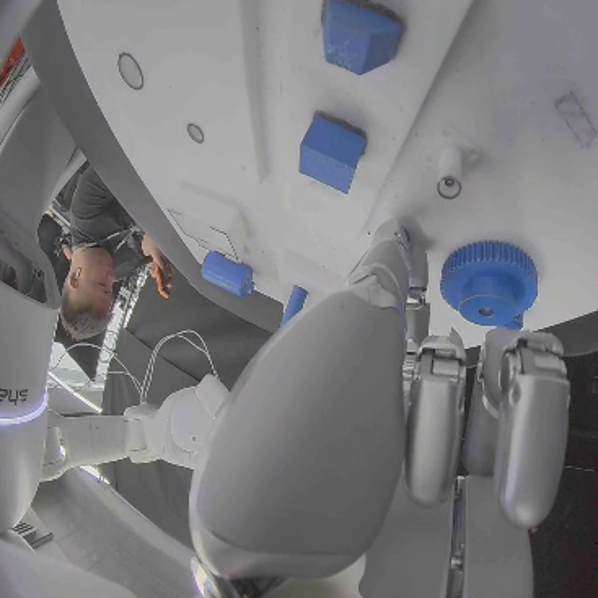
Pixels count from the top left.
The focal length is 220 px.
Which is the more distant of the point at <178, 258> and the blue gear at <488, 284>?

The point at <178, 258> is more distant.

Not the pixel distance, the real one: how far is the point at <276, 149> from the blue gear at <488, 284>?

I'd say 132 millimeters.

the camera and the point at <158, 310> less than 1000 millimeters apart? (Y/N)

N

What is the depth value of the point at <328, 251>?

The camera is 172 millimeters from the point at <328, 251>.

Quick one: depth of the point at <285, 220>?

165 millimeters from the camera.

